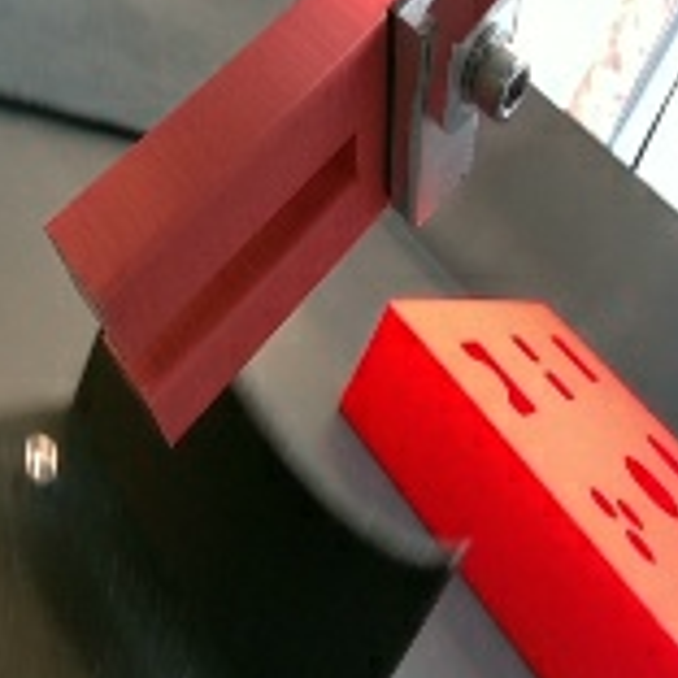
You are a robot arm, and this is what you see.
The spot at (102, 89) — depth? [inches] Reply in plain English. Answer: 15.1 inches, roughly.
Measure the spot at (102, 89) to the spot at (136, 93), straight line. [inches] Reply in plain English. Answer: Roughly 1.0 inches in a straight line.
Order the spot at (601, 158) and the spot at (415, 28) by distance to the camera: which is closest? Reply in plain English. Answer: The spot at (415, 28) is closer.
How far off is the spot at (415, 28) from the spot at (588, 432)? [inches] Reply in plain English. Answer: 11.1 inches or so.
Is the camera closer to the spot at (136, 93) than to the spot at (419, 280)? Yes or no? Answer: Yes.
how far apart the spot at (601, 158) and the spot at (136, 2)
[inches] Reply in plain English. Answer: It's about 14.8 inches.
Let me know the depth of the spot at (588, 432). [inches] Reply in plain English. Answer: Roughly 14.1 inches from the viewpoint.
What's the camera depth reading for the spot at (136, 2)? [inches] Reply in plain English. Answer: That's 16.2 inches.
